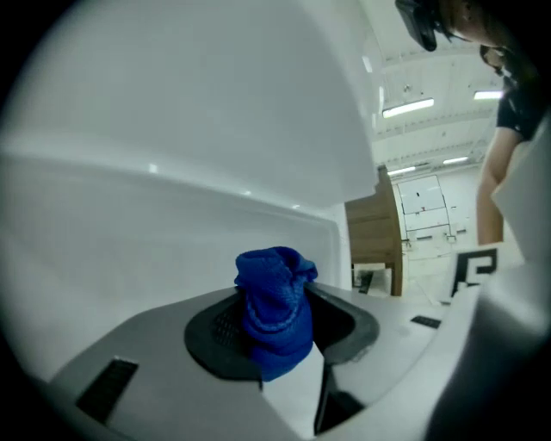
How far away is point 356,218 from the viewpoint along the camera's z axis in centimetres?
66.2

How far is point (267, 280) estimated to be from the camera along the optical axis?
8.5 centimetres

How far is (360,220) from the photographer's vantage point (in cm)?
64.6

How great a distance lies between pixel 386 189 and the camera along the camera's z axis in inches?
21.89

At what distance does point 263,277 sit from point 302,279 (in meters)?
0.031

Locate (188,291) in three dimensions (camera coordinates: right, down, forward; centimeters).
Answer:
(-12.5, 10.2, 14.9)

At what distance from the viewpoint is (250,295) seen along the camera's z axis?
0.087 m

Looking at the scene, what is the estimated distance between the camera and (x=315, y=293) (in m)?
0.083

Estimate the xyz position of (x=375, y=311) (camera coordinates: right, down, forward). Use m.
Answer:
(0.055, 0.051, 0.053)

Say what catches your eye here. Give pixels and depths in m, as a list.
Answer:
- blue cloth (274,309): 0.079 m

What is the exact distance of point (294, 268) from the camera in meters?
0.096

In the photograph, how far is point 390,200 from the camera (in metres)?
0.538
